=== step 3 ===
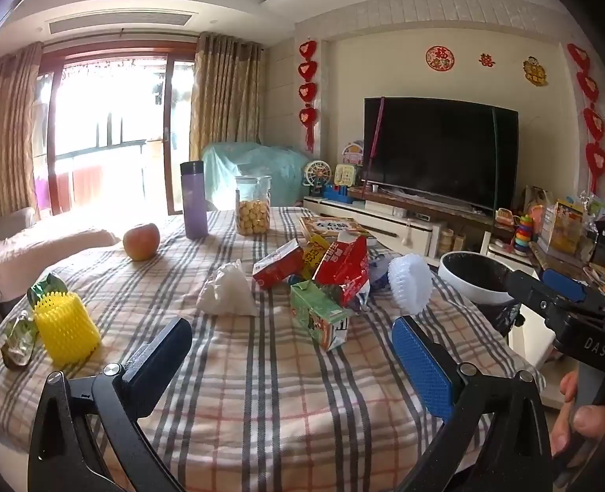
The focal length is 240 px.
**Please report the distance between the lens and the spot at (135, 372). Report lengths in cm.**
Roughly 6 cm.

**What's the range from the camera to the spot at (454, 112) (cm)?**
Around 121 cm.

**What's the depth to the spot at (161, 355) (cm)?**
8 cm.

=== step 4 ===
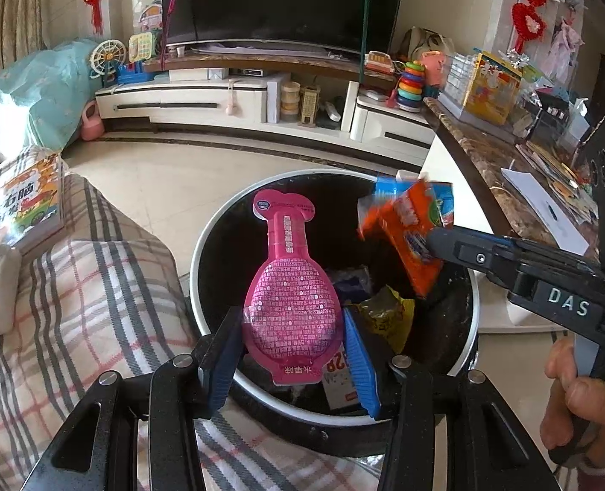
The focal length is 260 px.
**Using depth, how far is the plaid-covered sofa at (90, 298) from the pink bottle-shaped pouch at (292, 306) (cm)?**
The distance is about 15 cm.

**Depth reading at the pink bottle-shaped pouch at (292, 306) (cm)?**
That's 11 cm.

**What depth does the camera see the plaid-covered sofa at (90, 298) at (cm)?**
14 cm, roughly.

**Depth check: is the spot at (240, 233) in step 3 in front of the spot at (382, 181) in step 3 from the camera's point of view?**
Yes.

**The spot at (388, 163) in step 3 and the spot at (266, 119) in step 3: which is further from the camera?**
The spot at (266, 119) in step 3 is farther.

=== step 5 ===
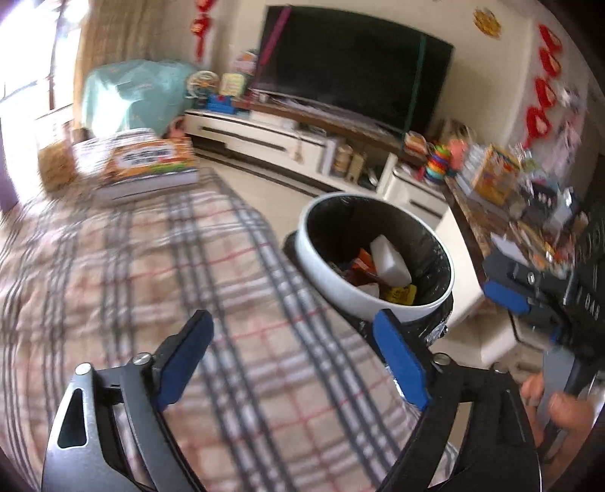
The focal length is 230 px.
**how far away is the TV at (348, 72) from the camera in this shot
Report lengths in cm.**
106 cm from the camera.

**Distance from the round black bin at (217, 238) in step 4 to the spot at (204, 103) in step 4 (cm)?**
The distance is about 123 cm.

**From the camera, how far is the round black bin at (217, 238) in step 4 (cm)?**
I'd say 18 cm.

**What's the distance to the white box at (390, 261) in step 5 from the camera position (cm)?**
It's roughly 29 cm from the lens.

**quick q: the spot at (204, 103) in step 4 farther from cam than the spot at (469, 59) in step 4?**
Yes.

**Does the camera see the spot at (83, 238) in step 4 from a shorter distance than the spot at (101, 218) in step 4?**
Yes.

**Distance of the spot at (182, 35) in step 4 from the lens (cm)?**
About 97 cm from the camera.

